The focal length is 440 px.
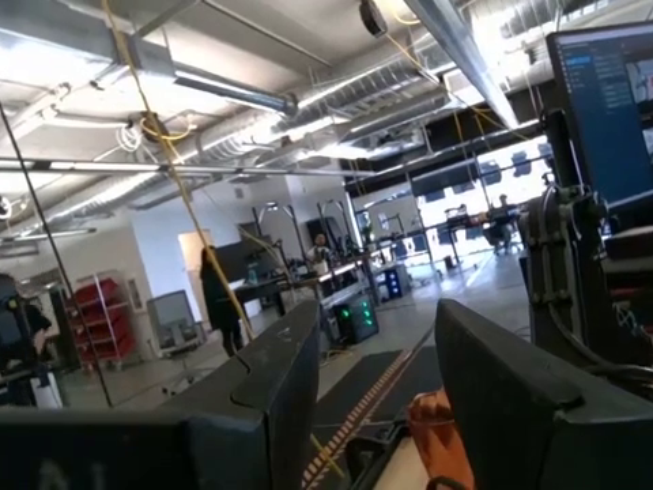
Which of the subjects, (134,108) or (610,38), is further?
(134,108)

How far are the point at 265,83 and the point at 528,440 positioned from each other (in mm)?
4904

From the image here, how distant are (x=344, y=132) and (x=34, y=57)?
3571mm

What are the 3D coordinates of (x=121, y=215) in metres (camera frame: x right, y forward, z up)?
(-2.661, 5.791, 0.381)

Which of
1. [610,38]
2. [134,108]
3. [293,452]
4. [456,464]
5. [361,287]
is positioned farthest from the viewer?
[361,287]

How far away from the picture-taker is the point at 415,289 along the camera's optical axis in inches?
215.10

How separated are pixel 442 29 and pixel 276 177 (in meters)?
2.986

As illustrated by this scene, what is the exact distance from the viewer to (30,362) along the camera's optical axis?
252.4 centimetres

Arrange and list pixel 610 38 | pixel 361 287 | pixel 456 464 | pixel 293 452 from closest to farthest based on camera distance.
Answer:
pixel 293 452, pixel 456 464, pixel 610 38, pixel 361 287

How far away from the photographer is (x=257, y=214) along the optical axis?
5697 millimetres

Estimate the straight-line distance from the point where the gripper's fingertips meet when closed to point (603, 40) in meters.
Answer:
1.142

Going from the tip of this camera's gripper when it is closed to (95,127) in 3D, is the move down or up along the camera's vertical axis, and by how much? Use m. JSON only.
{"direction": "up", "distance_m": 1.074}

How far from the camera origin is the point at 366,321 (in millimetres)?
4583

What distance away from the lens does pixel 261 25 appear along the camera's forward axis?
11.905ft

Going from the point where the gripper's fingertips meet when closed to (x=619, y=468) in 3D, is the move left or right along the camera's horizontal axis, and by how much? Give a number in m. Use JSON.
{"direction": "right", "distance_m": 0.019}

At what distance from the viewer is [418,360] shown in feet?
11.180

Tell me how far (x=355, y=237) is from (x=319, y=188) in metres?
0.821

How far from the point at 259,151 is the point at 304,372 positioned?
5.861m

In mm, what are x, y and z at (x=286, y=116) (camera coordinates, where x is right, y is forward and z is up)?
(-429, 4776, 1386)

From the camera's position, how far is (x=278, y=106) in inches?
178.80

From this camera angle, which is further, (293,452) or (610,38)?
(610,38)

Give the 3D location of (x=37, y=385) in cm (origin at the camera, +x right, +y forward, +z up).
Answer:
(-166.5, 255.2, -81.1)

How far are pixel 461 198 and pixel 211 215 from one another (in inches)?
125.23

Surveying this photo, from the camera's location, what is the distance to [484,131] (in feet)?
18.389

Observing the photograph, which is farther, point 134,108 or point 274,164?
point 274,164

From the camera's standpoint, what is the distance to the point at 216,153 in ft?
17.488

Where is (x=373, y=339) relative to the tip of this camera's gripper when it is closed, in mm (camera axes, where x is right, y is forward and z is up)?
(459, 4286, -926)
